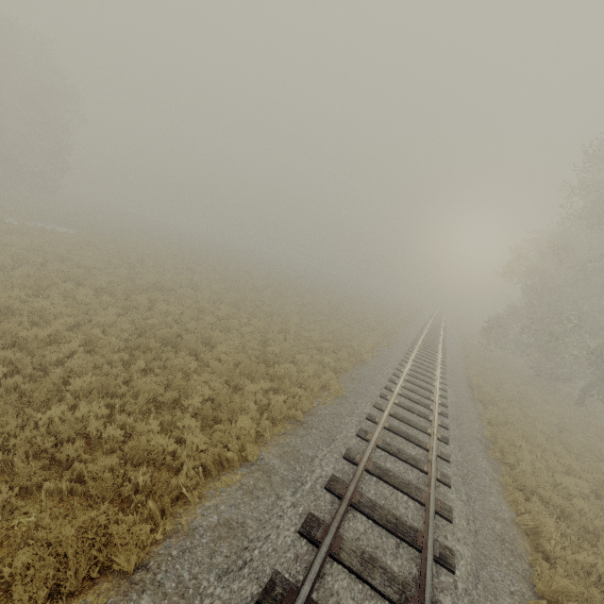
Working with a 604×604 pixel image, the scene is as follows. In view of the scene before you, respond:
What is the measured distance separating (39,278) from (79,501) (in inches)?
436

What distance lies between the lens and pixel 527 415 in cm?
1543

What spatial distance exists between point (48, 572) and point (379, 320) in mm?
27973

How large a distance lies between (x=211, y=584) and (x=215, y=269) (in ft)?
87.8

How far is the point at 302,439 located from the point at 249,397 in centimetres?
210

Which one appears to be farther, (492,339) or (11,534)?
(492,339)

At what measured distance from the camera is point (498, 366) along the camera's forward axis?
25672 mm

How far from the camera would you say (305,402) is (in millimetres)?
9281

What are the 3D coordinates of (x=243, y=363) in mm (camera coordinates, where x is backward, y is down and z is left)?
(-11266, 2306, 2165)

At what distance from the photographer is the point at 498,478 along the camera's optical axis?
904 centimetres

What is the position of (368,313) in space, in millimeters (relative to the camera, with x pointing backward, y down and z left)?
(-32531, 1271, -7167)

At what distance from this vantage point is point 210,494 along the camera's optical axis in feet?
18.2

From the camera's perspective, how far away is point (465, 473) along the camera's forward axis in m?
8.35

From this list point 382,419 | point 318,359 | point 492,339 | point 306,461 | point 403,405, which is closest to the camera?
point 306,461

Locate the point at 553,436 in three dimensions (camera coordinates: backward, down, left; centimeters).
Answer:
(-1444, 643, -1202)

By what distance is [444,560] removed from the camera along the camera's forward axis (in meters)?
5.25

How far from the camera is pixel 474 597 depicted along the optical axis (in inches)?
191

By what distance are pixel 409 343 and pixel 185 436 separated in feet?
62.3

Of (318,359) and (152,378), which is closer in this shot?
(152,378)

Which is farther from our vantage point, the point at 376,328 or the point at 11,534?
the point at 376,328

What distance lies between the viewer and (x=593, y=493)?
421 inches

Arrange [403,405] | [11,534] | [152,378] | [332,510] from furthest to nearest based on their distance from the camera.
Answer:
1. [403,405]
2. [152,378]
3. [332,510]
4. [11,534]

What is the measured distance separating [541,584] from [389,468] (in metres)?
3.14
